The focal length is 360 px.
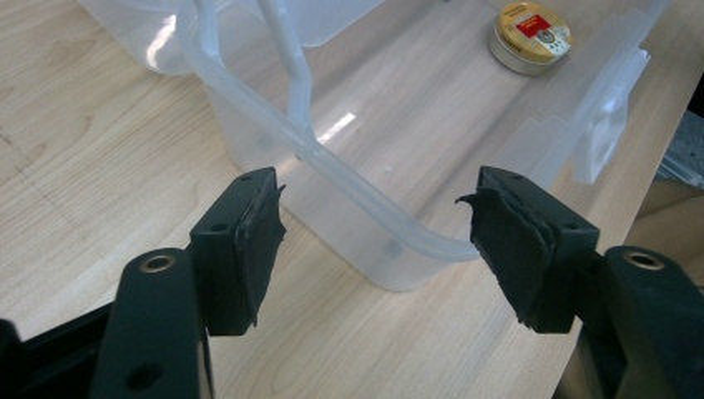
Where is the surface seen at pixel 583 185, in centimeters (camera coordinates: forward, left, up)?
(28.7, -18.6, 1.2)

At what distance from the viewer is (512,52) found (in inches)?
12.53

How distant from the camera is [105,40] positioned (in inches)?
11.40

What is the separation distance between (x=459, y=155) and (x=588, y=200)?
108mm

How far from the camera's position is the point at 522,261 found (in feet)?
0.28

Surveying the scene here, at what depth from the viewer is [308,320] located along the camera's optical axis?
0.22m

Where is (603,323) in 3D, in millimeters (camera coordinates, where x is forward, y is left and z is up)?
(69, -49, -24)

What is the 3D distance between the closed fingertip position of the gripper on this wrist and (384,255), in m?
0.11

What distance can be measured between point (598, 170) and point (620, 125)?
0.04 meters

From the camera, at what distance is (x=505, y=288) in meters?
0.09

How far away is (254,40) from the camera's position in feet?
1.01

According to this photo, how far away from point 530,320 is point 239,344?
0.17m

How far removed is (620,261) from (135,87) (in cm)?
31.5

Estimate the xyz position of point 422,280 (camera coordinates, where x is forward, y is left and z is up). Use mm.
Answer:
(214, -42, -48)

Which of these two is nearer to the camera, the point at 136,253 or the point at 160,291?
the point at 160,291

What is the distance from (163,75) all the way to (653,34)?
492 millimetres

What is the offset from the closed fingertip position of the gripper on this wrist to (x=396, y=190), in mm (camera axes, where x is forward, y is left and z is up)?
(155, -27, 2)

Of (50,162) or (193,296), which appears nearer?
(193,296)

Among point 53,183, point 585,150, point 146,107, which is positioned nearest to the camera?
point 585,150

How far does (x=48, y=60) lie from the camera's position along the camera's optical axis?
27.5 centimetres

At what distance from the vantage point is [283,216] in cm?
24.3

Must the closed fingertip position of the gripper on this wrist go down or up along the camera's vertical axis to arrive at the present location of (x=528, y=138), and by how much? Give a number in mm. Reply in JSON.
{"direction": "up", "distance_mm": 27}

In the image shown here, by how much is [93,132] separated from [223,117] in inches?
4.56

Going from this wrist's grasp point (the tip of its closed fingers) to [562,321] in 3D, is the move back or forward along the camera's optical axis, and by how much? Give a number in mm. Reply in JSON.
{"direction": "back", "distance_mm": 26}

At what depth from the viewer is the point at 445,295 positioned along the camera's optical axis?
0.23m

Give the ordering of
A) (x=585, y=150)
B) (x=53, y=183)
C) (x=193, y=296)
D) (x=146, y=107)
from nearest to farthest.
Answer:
(x=193, y=296) → (x=585, y=150) → (x=53, y=183) → (x=146, y=107)

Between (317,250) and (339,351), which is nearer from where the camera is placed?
(339,351)
